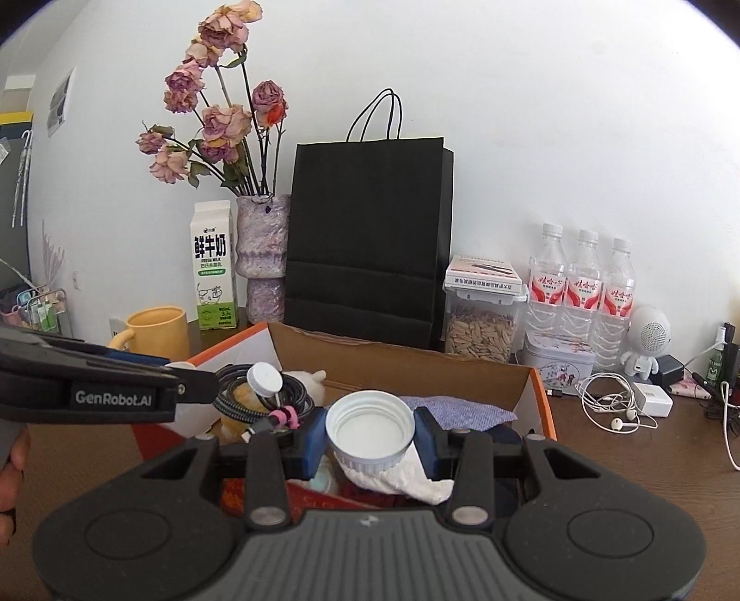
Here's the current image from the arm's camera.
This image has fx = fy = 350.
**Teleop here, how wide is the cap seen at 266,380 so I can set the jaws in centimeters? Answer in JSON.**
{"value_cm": 2.8}

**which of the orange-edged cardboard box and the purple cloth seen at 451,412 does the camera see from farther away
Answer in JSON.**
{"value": "orange-edged cardboard box"}

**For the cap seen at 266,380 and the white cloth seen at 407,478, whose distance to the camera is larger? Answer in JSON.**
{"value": "cap"}

